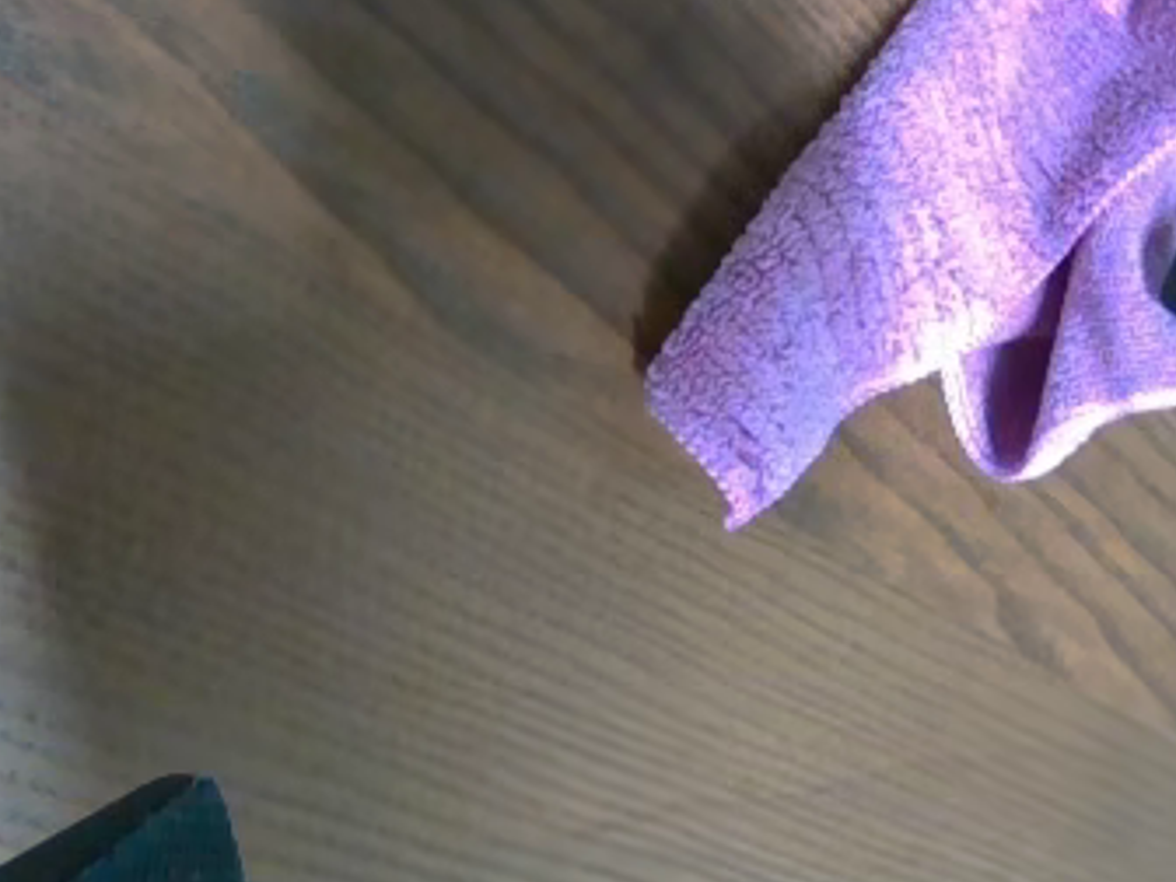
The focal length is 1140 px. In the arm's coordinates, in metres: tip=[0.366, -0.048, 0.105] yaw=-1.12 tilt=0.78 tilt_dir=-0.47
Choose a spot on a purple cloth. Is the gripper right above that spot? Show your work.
Purple cloth: at (1051, 141)
Spot straight below the gripper: (293, 615)
Offset right in the image ≈ 0.163 m
Offset up in the image ≈ 0.096 m
Image right, in the arm's axes = (cos(yaw), sin(yaw)) = (cos(-1.12), sin(-1.12)) = (0.436, -0.900)
Image up, in the arm's axes = (-sin(yaw), cos(yaw)) = (0.900, 0.436)
Move = offset right * image right + offset up * image up = 0.163 * (0.436, -0.900) + 0.096 * (0.900, 0.436) = (0.157, -0.105) m
Target = tip + move = (0.366, -0.048) + (0.157, -0.105) = (0.523, -0.153) m
Distance to move = sqrt(0.157^2 + (-0.105)^2) = 0.189 m
Lined up (within 0.02 m)? 0.189 >= 0.02, so no
